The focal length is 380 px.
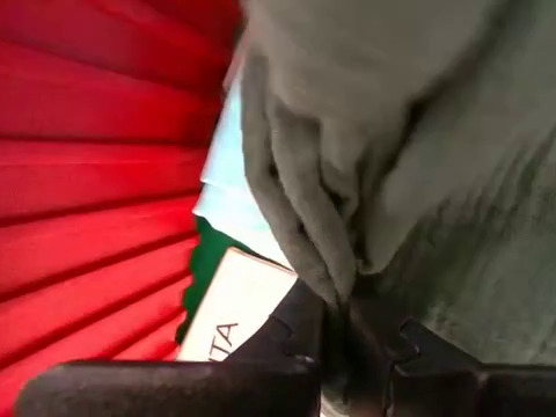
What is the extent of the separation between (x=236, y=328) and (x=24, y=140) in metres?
0.199

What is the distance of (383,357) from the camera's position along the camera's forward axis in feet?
0.203

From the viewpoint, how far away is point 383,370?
2.46 inches

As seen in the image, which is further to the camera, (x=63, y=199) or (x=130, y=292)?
(x=130, y=292)

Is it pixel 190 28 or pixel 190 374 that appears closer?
pixel 190 374

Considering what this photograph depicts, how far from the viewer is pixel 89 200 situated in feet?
0.543

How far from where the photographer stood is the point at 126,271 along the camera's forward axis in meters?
0.206

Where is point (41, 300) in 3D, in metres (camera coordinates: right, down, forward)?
(-0.099, 0.038, 0.158)

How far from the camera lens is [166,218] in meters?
0.227

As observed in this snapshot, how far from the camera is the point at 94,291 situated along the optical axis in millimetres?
187

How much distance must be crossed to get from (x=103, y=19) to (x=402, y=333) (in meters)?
0.150

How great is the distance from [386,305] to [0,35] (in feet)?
0.428

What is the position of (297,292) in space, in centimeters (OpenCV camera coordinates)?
(0.4, 1.8, 8.1)

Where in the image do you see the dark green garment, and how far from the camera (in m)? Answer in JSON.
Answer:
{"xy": [328, 272], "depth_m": 0.091}

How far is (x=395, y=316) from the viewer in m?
0.070

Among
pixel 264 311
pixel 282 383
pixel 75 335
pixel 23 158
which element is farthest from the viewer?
pixel 264 311

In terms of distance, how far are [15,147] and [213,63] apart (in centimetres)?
12.3

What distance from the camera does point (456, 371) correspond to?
41 mm
